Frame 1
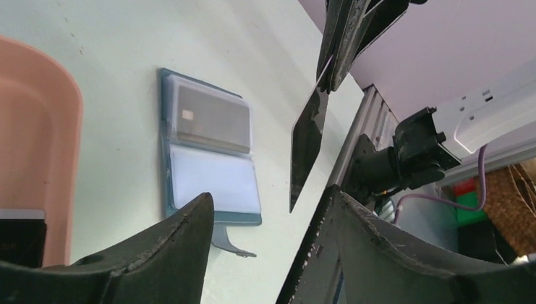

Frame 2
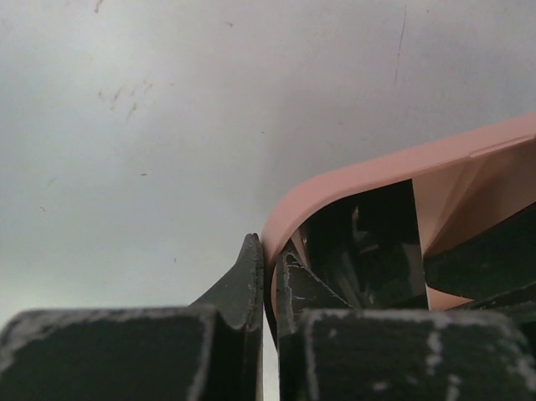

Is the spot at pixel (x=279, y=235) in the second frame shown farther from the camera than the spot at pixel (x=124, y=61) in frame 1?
No
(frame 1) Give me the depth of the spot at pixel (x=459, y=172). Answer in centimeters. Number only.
73.0
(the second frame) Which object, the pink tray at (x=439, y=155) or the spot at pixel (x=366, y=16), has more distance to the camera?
spot at pixel (x=366, y=16)
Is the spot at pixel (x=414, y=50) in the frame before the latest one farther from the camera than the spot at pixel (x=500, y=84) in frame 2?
Yes
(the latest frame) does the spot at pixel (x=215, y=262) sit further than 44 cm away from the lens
No
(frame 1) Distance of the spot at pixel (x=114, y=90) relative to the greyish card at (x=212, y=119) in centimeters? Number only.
9.0
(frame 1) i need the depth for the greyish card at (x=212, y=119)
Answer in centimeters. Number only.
31.4
